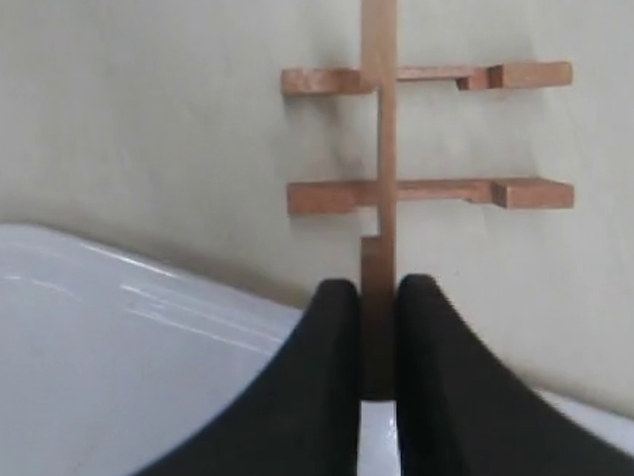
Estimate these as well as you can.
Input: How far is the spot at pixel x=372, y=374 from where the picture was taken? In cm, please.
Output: 11.1 centimetres, roughly.
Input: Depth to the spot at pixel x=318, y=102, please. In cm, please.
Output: Roughly 19.9 centimetres from the viewpoint.
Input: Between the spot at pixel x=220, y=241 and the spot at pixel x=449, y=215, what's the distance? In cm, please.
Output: Straight line: 6.6 centimetres.
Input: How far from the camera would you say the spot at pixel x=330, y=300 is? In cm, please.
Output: Depth: 10.8 centimetres.
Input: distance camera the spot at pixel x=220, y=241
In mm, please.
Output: That's 206 millimetres.
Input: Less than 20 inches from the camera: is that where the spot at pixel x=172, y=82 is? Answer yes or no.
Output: yes
